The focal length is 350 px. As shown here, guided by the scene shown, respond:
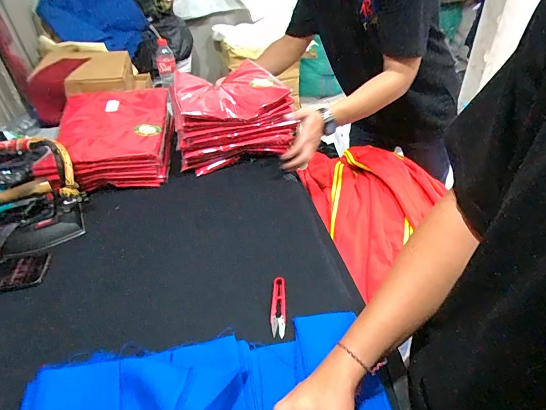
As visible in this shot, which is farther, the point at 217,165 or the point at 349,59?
the point at 349,59

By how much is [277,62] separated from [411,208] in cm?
65.1

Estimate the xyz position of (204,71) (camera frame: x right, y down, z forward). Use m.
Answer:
(-0.327, -0.638, 1.655)

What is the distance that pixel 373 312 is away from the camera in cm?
40.0

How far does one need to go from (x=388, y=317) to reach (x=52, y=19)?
6.119ft

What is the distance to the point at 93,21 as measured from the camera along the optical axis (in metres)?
1.572

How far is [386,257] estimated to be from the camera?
92.4 centimetres

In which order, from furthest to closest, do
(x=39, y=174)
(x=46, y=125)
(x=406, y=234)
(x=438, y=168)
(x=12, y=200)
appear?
(x=438, y=168) > (x=46, y=125) > (x=406, y=234) > (x=39, y=174) > (x=12, y=200)

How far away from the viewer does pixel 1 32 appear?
0.978 meters

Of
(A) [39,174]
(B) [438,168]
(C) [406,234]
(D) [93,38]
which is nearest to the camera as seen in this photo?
(A) [39,174]

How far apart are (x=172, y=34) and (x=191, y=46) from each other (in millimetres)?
88

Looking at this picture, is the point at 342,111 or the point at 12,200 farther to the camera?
the point at 342,111

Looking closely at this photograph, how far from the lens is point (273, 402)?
0.447 m

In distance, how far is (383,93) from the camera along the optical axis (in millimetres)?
873

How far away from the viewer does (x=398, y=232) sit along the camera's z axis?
37.97 inches

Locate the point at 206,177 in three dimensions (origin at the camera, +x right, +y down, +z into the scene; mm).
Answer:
(-171, -70, 887)

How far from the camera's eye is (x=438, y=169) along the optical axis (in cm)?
123.2

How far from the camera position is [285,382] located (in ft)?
1.539

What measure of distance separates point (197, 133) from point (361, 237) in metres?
0.515

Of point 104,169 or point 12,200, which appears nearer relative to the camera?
point 12,200

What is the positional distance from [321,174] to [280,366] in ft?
2.445

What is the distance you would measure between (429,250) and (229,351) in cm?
30.2

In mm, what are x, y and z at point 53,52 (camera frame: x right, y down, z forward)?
(-745, -519, 1179)
